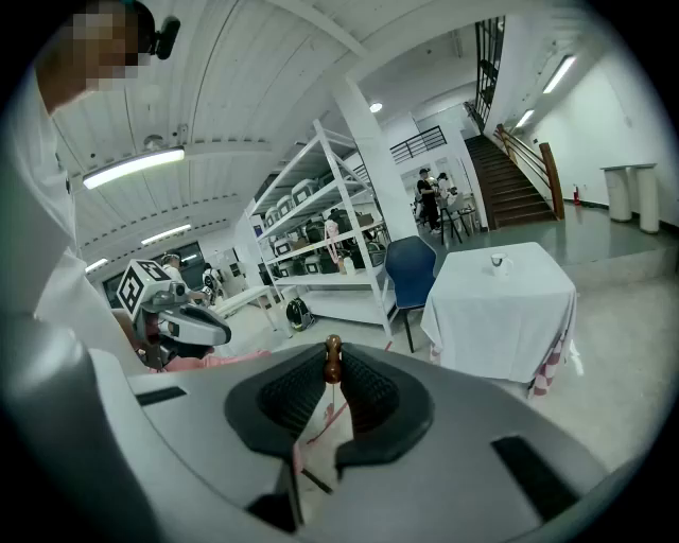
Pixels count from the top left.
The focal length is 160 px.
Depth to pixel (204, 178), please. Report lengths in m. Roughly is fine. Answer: Somewhere near 2.22 m.
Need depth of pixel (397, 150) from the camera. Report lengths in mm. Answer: The depth is 5558 mm.
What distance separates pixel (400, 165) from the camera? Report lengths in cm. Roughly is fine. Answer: Maybe 571 cm.
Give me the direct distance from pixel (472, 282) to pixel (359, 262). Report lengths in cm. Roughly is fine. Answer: It comes to 117 cm.
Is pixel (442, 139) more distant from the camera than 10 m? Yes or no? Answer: No
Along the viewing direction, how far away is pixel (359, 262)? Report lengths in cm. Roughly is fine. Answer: Its depth is about 172 cm.
